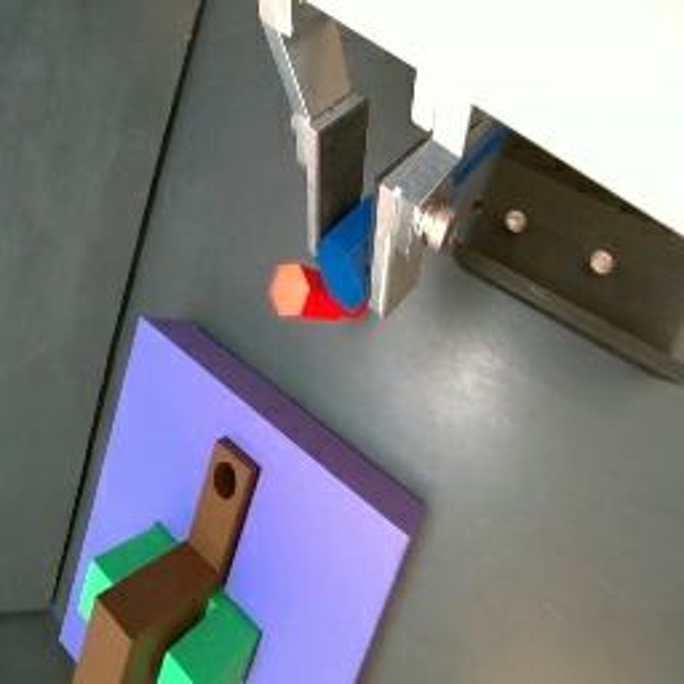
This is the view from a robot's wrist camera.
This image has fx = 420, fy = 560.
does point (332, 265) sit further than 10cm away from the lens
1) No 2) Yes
2

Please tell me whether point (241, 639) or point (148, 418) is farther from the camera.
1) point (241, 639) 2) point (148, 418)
2

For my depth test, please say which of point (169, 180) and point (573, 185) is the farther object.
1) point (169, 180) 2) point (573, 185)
1

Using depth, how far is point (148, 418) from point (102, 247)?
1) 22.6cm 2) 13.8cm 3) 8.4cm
2

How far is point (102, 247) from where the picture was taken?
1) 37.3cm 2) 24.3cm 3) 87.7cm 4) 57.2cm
1

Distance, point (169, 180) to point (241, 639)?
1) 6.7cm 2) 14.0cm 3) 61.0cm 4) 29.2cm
4

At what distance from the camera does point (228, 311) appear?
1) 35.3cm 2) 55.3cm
1

